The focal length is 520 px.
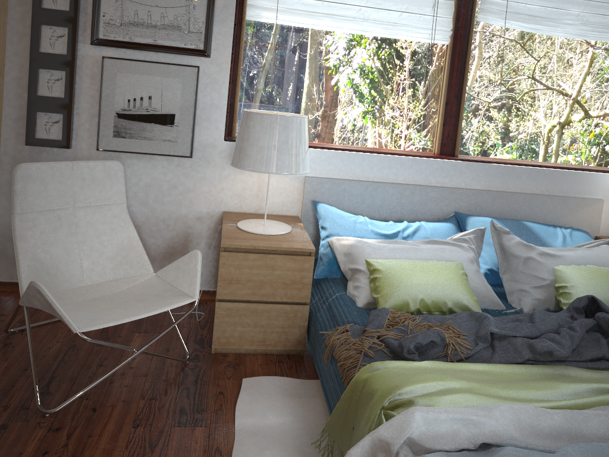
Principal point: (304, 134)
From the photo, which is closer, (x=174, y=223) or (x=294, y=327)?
(x=294, y=327)

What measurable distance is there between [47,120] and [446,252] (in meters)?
2.15

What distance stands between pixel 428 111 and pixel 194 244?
160cm

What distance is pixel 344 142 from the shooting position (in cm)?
313

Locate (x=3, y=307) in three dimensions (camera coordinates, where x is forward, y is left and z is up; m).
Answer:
(2.60, 1.51, -0.87)

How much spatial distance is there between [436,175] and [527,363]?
1399mm

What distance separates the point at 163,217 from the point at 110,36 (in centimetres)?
102

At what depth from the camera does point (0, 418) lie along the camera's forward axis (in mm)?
1783

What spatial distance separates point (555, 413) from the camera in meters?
1.48

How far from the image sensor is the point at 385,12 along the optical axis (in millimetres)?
3050

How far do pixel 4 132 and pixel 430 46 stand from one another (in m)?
2.44

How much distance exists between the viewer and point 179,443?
5.74 feet

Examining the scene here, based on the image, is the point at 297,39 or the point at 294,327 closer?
the point at 294,327

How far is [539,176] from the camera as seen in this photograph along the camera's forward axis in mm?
3171

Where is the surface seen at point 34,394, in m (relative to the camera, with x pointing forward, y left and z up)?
(1.93, 1.00, -0.97)

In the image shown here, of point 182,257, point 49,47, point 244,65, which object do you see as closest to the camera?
point 182,257

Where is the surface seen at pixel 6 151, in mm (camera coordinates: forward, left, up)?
(2742, 1573, -91)

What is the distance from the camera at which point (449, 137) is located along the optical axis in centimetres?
321

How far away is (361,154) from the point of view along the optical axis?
3006 millimetres

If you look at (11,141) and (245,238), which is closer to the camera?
(245,238)

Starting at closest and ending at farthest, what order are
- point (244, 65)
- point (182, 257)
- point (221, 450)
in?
point (221, 450), point (182, 257), point (244, 65)

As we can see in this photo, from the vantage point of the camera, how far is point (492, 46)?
3.20 m

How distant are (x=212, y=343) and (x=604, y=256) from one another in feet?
6.56
